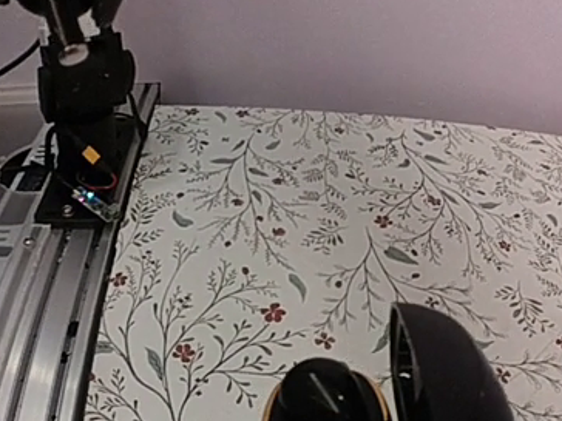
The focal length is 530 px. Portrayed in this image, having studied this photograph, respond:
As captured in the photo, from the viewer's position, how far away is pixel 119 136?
0.571m

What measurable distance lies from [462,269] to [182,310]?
0.250 metres

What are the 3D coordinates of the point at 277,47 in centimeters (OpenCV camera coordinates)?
(-0.7, -22.1, 69.2)

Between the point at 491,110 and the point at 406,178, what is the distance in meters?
0.294

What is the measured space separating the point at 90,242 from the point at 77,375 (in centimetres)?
14.1

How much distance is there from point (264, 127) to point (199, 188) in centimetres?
15.1

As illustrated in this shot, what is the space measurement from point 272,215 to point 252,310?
12.3cm

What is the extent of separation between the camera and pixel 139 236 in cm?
45.7

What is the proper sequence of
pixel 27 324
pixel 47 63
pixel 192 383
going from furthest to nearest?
pixel 47 63 → pixel 27 324 → pixel 192 383

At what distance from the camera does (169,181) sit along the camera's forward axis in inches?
20.83

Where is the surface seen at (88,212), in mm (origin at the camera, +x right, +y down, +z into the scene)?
(-177, 0, 465)

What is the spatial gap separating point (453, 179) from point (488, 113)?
0.254 metres

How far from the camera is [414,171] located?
0.585m

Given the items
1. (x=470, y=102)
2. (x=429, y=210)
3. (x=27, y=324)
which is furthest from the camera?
(x=470, y=102)

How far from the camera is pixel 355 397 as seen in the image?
0.286ft

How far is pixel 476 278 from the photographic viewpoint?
45.0 centimetres

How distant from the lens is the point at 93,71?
436 millimetres

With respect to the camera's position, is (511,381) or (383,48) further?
(383,48)

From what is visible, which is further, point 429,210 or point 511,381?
point 429,210

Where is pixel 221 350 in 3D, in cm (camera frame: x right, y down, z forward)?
(-4.3, 10.0, 36.6)

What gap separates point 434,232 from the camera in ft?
1.637

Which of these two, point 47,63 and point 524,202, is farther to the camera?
point 524,202

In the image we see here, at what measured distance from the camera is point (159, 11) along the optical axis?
0.650 metres
